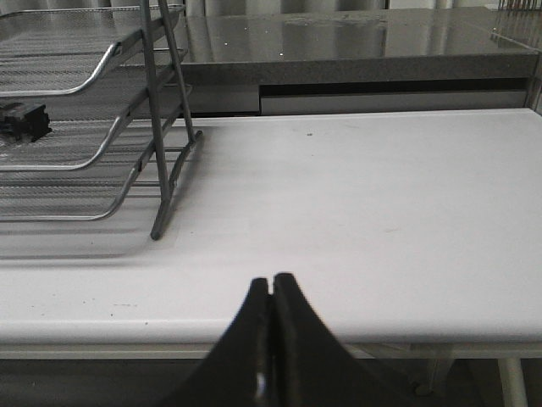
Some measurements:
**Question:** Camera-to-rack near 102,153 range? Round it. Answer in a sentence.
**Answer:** In camera coordinates, the rack near 102,153 has a depth of 0.36 m.

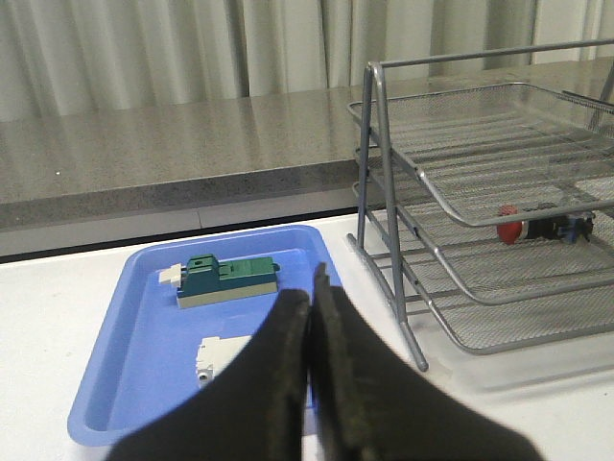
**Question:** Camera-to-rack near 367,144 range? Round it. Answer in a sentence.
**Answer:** In camera coordinates, the rack near 367,144 has a depth of 0.53 m.

